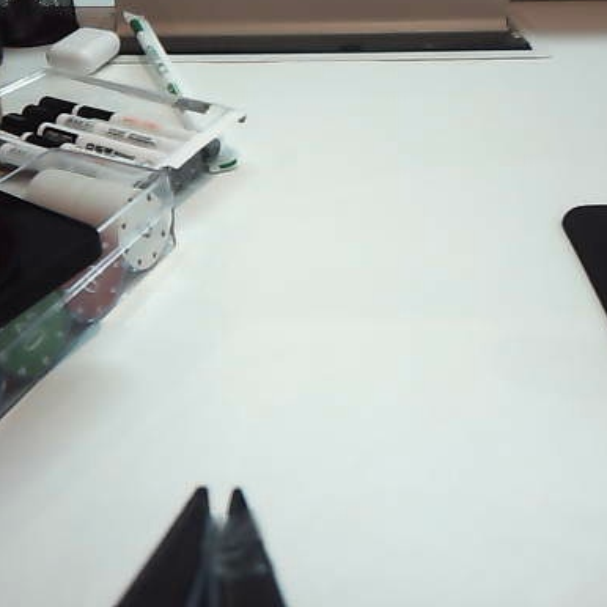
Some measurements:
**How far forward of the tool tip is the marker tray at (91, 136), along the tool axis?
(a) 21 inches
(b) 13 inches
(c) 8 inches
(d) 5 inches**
b

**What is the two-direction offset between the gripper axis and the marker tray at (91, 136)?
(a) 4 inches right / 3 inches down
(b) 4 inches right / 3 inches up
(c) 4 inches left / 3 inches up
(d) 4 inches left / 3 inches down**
d

